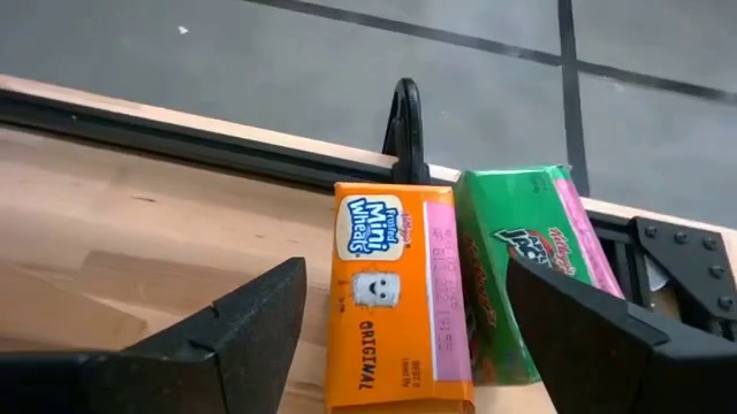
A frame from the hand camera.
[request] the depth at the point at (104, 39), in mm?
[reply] 1382 mm
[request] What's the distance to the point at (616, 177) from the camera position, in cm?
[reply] 126.7 cm
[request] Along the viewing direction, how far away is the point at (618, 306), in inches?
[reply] 2.9 in
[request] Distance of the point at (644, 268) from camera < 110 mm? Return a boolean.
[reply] false
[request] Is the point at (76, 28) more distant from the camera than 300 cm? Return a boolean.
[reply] false
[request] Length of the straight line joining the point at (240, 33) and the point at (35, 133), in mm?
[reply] 1379 mm
